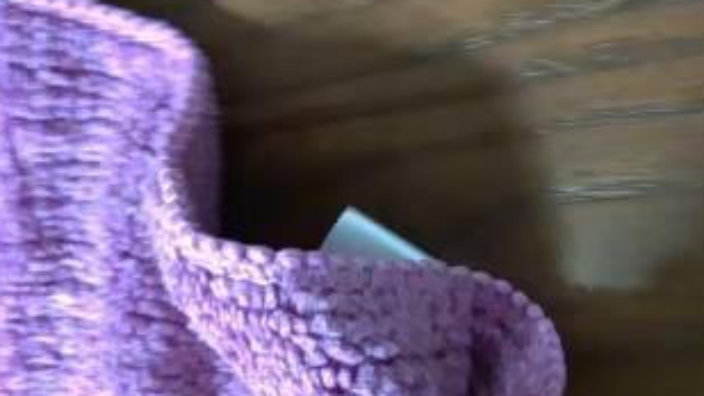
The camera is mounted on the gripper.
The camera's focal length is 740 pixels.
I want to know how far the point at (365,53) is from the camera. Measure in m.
0.10 metres
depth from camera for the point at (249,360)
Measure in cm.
10 centimetres
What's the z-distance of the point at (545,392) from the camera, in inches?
3 inches
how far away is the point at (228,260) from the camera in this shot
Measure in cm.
9 centimetres
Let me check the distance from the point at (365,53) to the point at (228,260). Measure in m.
0.03 metres
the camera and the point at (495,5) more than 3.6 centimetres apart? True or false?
true
